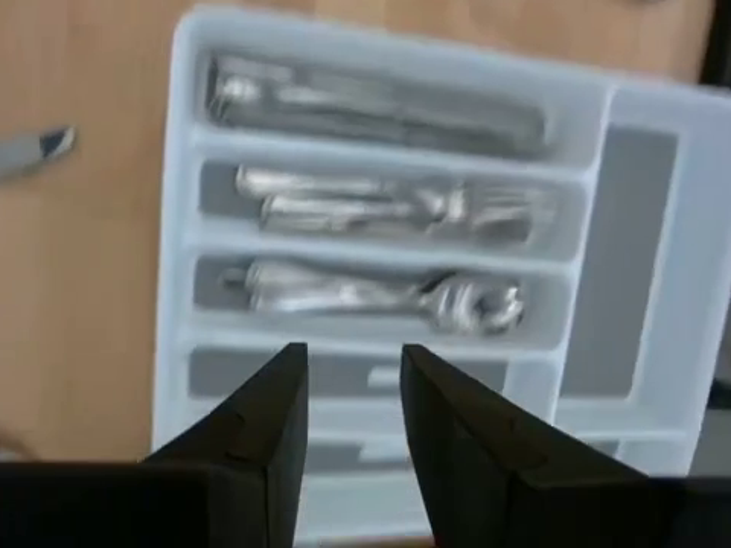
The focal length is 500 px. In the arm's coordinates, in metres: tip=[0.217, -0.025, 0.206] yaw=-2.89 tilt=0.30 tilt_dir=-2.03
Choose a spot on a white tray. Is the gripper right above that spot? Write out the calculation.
White tray: pixel (644, 289)
Spot straight below the gripper: (262, 264)
Offset right in the picture ≈ 0.302 m
Offset up in the picture ≈ -0.029 m
Picture right, in the arm's axes = (cos(yaw), sin(yaw)) = (cos(-2.89), sin(-2.89)) = (-0.969, -0.249)
Picture up, in the arm's axes = (-sin(yaw), cos(yaw)) = (0.249, -0.969)
Move = offset right * picture right + offset up * picture up = 0.302 * (-0.969, -0.249) + (-0.029) * (0.249, -0.969) = (-0.300, -0.047) m
Goal = tip + move = (0.217, -0.025) + (-0.300, -0.047) = (-0.083, -0.072) m
Distance to move = sqrt((-0.300)^2 + (-0.047)^2) = 0.304 m
Lined up (within 0.02 m)? 0.304 >= 0.02, so no
